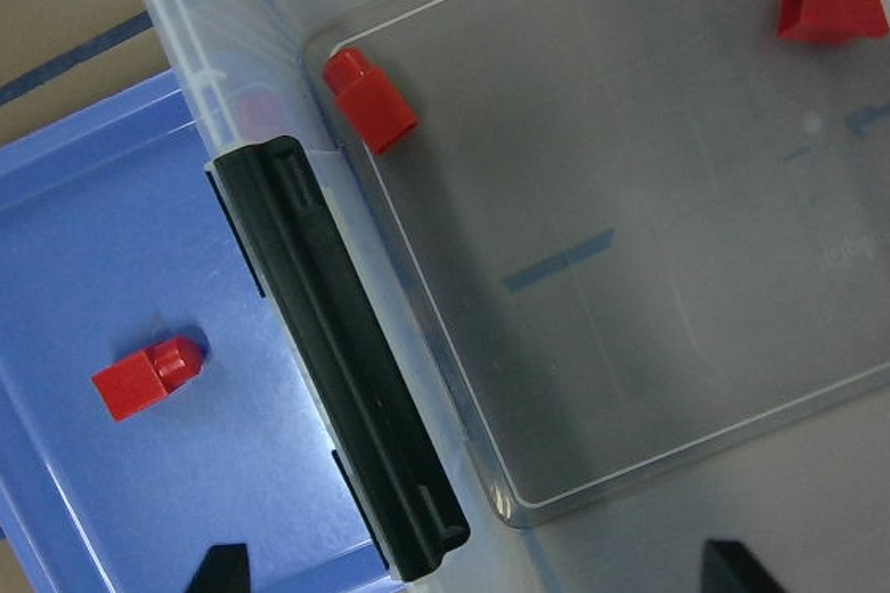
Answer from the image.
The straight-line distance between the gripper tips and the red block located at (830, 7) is 390 millimeters.
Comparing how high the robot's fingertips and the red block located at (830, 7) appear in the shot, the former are lower.
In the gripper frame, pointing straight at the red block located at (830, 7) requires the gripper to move up.
